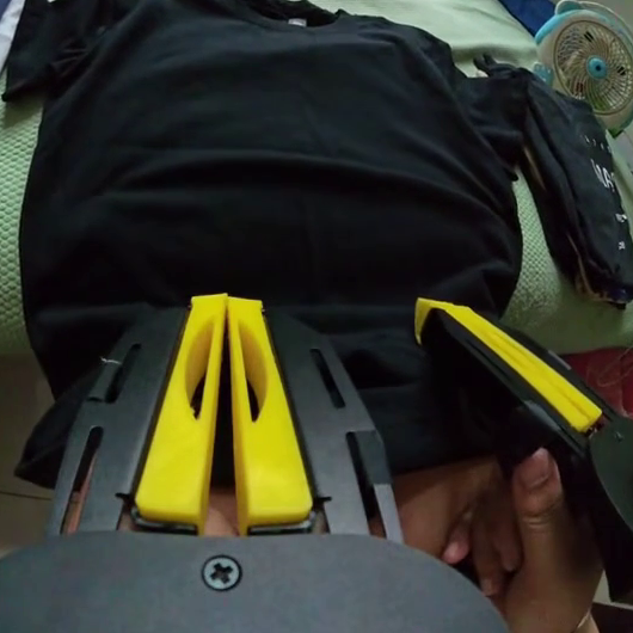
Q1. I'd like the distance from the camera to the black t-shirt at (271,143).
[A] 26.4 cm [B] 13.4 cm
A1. [A] 26.4 cm

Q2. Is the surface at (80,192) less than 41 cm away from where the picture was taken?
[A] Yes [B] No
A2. [A] Yes

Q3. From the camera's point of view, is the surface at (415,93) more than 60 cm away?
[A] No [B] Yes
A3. [A] No

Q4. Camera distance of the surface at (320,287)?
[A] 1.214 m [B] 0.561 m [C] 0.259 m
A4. [C] 0.259 m

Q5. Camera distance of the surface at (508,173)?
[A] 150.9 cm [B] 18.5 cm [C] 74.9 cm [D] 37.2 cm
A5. [D] 37.2 cm

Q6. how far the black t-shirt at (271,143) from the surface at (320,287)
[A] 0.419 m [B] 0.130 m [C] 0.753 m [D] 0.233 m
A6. [B] 0.130 m

